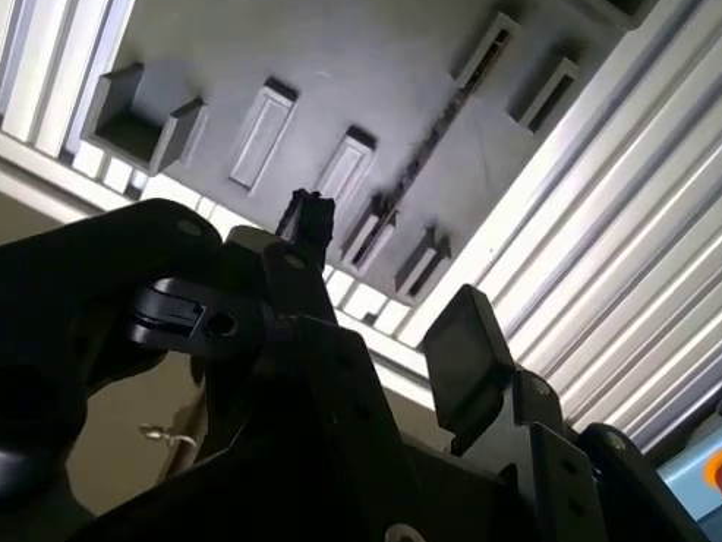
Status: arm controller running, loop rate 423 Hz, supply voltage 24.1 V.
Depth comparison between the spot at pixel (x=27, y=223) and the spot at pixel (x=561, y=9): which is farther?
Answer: The spot at pixel (x=27, y=223) is deeper.
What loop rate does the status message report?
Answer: 423 Hz
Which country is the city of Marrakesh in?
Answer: Morocco
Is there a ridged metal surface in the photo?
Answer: Yes, there is.
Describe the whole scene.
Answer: A black gripper reaches in from the bottom of the view toward a flat grey board with raised slots and holders. The board rests on a shiny, ridged metal surface. Part of something light blue with an orange and red detail shows at the right edge.
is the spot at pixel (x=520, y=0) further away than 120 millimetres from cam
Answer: Yes.
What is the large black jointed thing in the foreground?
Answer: A robotic gripper
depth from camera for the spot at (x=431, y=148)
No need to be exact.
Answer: It's roughly 304 millimetres from the lens.
